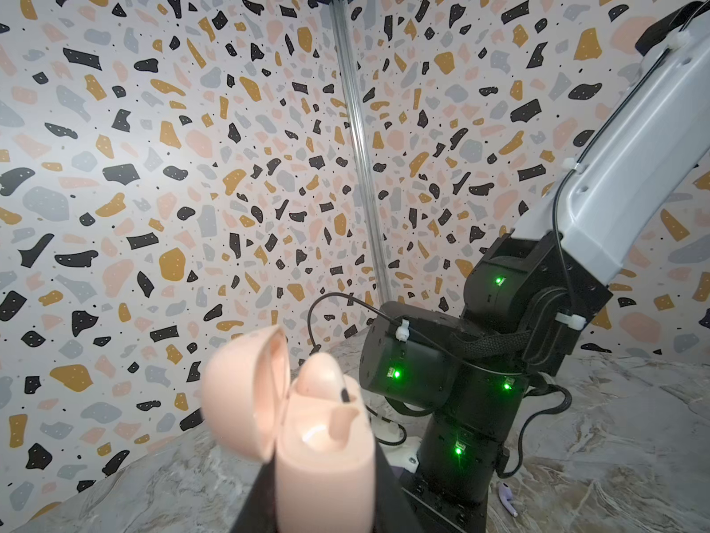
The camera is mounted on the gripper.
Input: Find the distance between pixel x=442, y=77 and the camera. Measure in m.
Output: 0.813
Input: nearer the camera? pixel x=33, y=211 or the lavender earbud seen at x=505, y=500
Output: lavender earbud seen at x=505, y=500
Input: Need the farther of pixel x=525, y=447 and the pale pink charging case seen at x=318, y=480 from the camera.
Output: pixel x=525, y=447
